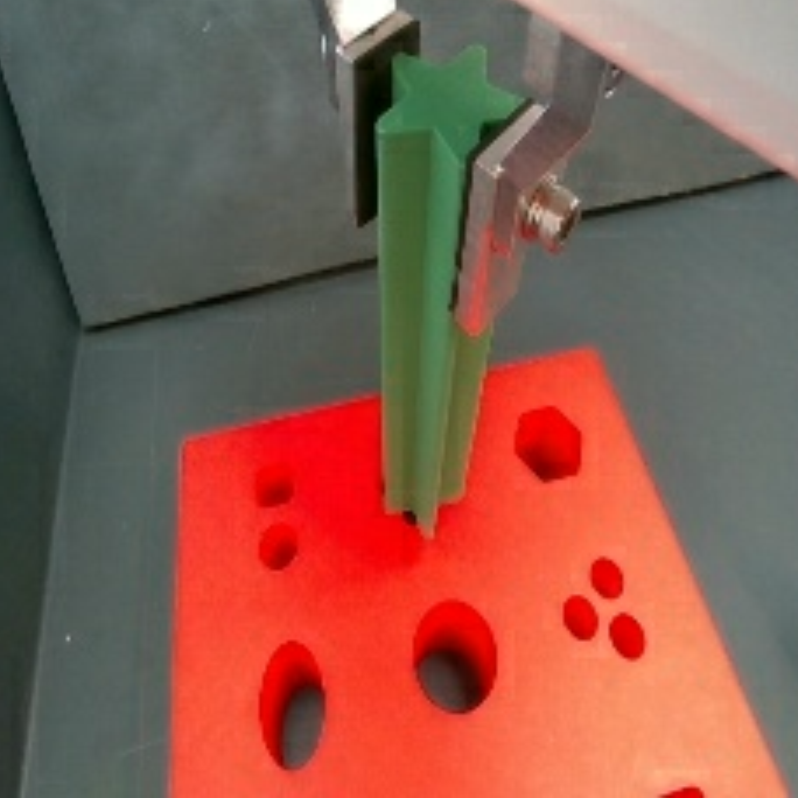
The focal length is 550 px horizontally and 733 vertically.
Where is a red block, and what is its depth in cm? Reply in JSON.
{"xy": [579, 617], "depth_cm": 24.7}
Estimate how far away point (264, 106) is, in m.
0.387
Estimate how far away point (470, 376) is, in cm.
17.3
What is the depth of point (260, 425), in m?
0.291
